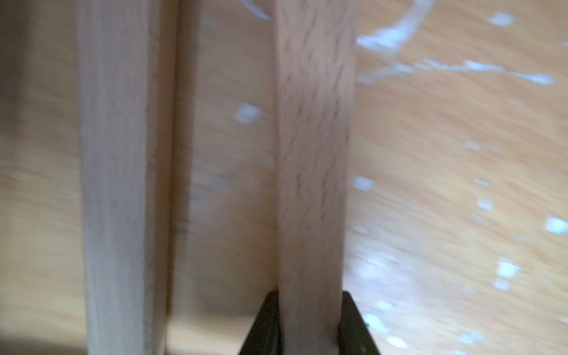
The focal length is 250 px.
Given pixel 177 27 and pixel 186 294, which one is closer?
pixel 177 27

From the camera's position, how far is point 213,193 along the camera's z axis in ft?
0.289

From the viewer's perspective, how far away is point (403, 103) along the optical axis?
81 millimetres

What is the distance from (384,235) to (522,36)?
3.14 inches

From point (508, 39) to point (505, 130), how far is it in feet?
0.095

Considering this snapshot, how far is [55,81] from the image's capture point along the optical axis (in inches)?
3.13

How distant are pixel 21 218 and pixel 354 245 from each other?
0.116m

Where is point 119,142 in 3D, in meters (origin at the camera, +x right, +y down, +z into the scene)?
(-0.043, -0.009, 0.069)

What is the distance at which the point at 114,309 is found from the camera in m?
0.080

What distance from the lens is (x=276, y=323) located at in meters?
0.079

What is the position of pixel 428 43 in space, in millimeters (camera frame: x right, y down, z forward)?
(48, -41, 76)

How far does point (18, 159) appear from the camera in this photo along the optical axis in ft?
0.281

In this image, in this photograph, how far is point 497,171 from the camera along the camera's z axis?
0.285 feet

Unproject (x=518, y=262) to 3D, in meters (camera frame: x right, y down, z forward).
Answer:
(0.099, 0.034, 0.098)

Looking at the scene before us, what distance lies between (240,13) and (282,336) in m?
0.093

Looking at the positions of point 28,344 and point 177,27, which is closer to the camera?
point 177,27

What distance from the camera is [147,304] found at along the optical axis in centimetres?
8.0

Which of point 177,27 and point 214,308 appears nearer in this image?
point 177,27

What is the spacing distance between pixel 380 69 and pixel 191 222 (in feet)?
0.267

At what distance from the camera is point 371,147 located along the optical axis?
85 mm

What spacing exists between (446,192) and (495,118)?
3.0 cm
